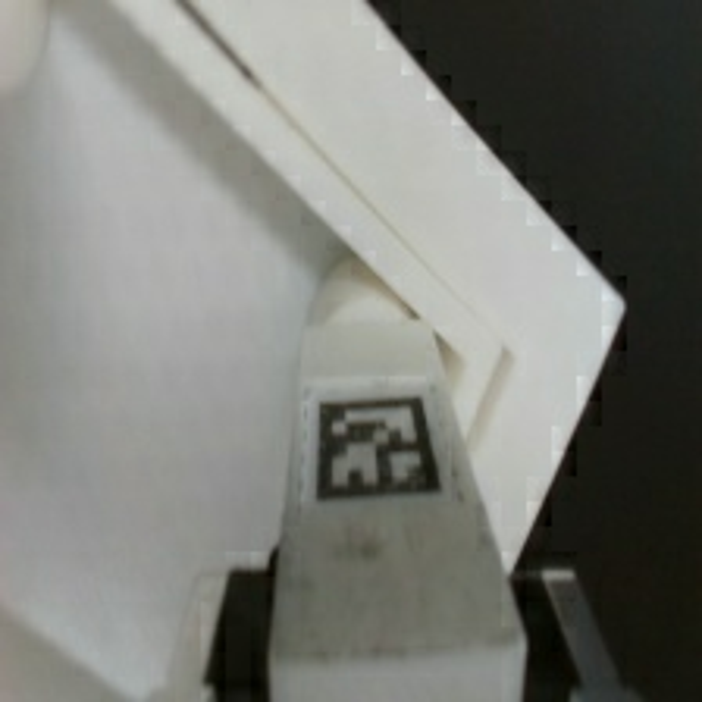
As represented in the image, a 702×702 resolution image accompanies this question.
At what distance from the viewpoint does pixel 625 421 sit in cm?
16.1

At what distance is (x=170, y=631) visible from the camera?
171 mm

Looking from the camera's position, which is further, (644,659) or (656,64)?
(644,659)

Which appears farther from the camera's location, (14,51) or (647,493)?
(647,493)

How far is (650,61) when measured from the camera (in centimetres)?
14.0

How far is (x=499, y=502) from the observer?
0.13 metres

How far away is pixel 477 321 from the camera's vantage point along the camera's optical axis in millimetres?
123

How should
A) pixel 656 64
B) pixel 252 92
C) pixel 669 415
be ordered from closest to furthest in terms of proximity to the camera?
1. pixel 252 92
2. pixel 656 64
3. pixel 669 415

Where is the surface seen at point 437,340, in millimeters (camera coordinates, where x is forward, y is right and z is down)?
(126, 21, -1)

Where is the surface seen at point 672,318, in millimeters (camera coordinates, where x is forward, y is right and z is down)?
(154, 98, -5)

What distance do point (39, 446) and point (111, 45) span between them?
0.248 feet

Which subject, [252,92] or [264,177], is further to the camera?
[264,177]

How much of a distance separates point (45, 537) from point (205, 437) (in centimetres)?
5.8

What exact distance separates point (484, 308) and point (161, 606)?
12.2 cm

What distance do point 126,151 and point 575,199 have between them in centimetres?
13.0

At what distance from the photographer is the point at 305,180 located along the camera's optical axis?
116mm

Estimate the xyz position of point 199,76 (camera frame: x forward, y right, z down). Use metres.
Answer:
(0.111, -0.035, -0.034)

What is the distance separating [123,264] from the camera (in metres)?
0.15

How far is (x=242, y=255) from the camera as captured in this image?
0.15 meters

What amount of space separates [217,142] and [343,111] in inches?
1.82

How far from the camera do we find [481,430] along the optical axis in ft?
0.42

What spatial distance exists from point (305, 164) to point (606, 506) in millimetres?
121

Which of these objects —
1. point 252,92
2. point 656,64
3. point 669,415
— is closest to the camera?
point 252,92
